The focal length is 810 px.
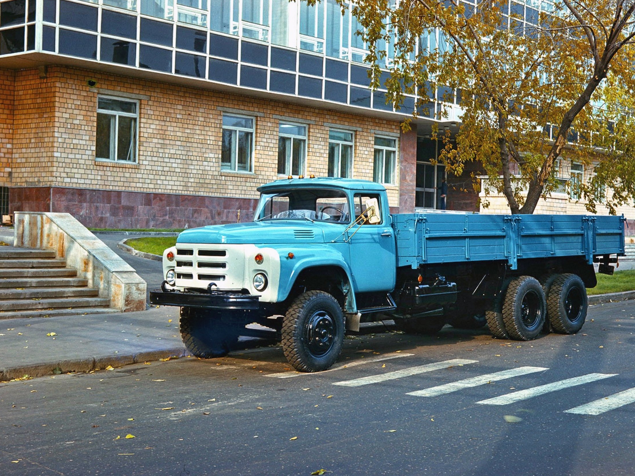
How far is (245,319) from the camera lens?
31.8 feet

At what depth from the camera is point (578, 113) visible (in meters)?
18.4

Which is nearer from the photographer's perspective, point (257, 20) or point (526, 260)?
point (526, 260)

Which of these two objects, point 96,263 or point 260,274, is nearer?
point 260,274

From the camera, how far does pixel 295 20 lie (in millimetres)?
28247

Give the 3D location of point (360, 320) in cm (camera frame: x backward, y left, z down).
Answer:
(-1032, -56, 105)

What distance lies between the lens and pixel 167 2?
25.0 meters

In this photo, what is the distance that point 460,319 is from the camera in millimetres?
13329

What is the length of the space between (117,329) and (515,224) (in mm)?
6175

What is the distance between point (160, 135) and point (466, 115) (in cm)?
1207

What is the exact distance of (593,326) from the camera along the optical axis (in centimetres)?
1406

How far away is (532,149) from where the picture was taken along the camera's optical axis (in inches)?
726

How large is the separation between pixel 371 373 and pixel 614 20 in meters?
9.75

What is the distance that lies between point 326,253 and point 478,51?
10.3 m

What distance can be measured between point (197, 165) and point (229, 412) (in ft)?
67.3

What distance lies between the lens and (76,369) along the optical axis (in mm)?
9652

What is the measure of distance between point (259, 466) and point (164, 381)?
3.63m

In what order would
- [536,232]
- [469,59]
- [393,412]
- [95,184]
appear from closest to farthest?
[393,412]
[536,232]
[469,59]
[95,184]

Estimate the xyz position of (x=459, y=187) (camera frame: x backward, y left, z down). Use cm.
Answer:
(-3898, -687, -244)

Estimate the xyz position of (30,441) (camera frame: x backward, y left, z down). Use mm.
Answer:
(-6260, 2210, 1571)

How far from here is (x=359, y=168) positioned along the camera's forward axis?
3214 cm

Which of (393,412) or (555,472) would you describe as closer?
(555,472)

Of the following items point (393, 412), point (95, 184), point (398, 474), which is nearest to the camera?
point (398, 474)
